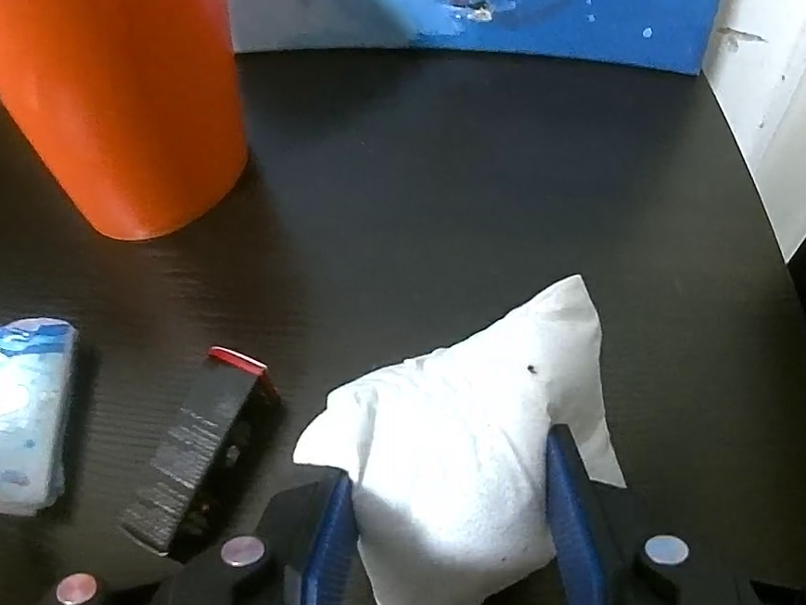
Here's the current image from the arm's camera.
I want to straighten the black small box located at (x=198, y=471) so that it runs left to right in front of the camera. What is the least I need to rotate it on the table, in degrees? 67 deg
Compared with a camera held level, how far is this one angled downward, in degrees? 56 deg
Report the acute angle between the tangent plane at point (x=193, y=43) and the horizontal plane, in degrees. 84 deg
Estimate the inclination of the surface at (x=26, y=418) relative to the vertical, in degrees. 89 deg
